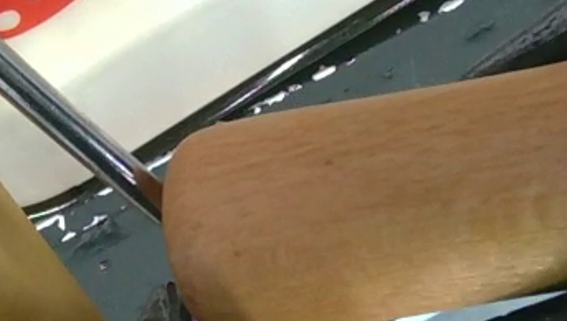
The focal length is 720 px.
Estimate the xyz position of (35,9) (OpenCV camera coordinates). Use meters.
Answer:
(-0.055, -0.034, 0.157)

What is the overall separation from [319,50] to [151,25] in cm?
4.9

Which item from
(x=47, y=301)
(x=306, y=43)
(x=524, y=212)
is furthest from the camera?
(x=306, y=43)

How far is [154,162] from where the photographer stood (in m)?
0.192

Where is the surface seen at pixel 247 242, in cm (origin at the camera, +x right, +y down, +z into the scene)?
(-0.4, 0.9, 8.0)

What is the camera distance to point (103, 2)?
16.3 cm

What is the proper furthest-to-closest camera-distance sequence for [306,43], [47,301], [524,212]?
[306,43] → [47,301] → [524,212]

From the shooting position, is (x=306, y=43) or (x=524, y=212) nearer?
(x=524, y=212)

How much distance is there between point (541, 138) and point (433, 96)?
0.013 metres

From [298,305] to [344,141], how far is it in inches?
0.77

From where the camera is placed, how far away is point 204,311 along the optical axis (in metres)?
0.085

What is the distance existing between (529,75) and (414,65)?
136mm

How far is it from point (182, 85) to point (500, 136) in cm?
11.8

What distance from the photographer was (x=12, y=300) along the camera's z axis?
0.329 feet

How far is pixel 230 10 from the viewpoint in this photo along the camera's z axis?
0.589 feet

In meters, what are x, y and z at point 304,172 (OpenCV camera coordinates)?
(0.002, 0.002, 0.080)

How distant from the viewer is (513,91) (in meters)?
0.080

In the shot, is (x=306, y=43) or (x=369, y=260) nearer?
(x=369, y=260)

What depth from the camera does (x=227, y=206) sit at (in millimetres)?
81

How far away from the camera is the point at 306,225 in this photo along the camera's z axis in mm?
79

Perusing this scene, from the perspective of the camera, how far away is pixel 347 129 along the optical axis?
8.2 cm

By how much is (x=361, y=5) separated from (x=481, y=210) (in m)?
0.128
